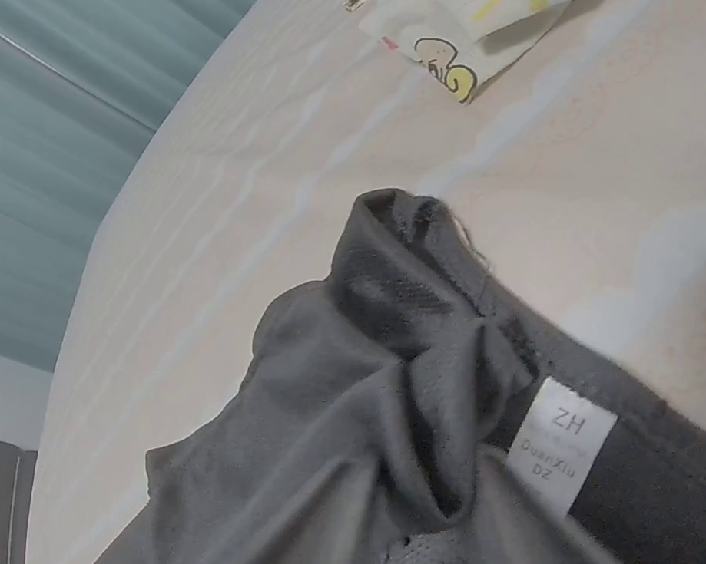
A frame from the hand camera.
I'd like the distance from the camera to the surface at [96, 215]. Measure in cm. 159.0 centimetres
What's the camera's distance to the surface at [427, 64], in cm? 15.6 centimetres
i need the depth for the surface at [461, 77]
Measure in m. 0.142 metres
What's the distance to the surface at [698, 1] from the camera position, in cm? 8.1 centimetres
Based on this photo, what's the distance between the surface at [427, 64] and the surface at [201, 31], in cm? 142.7 centimetres
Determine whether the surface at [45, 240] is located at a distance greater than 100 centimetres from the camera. yep
